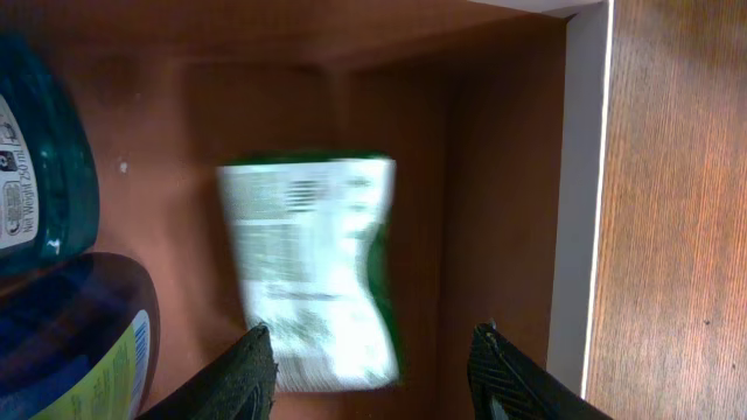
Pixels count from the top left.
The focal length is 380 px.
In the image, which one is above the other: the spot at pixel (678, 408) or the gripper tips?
In the image, the gripper tips are above the spot at pixel (678, 408).
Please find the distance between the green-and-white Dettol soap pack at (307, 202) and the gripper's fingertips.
It measures 2.1 in.
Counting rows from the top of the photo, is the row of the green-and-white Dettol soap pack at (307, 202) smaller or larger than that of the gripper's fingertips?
The row number is smaller for the green-and-white Dettol soap pack at (307, 202).
